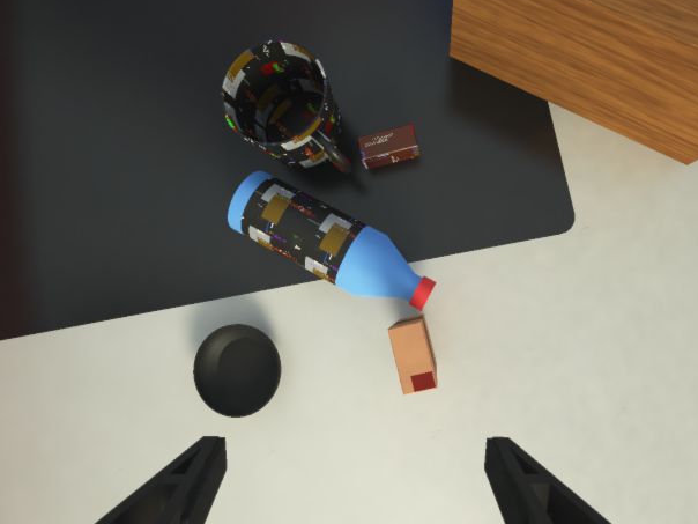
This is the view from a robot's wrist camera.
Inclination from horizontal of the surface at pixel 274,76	87 degrees
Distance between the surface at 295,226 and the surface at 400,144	128 mm
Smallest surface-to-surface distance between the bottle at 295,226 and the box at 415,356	4 mm
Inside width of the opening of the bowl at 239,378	87 mm
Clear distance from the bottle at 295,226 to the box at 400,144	53 mm
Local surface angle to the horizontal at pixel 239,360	0 degrees
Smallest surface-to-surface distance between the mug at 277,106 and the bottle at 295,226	17 mm
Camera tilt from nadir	11 degrees
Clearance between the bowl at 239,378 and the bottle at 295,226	77 mm
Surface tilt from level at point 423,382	0 degrees
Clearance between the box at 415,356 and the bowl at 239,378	122 mm
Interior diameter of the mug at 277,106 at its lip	90 mm
